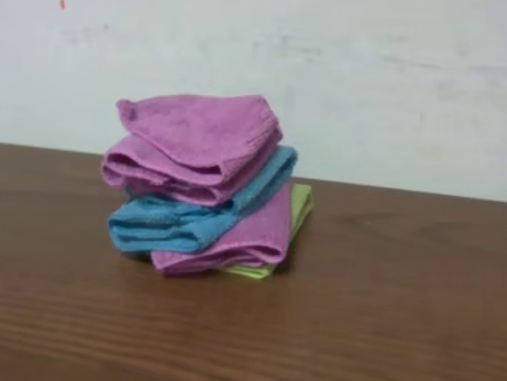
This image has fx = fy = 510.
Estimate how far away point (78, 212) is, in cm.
52.0
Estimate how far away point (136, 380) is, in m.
0.327
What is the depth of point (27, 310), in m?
0.380
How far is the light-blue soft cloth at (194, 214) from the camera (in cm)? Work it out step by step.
Actual span ≈ 15.4 cm
Endpoints: (114, 242), (282, 184)
Apparent span = sqrt((282 - 114)^2 + (242 - 184)^2) = 178 px
Depth = focal length * actual span / apparent span = 510 * 15.4 / 178 = 44.1 cm
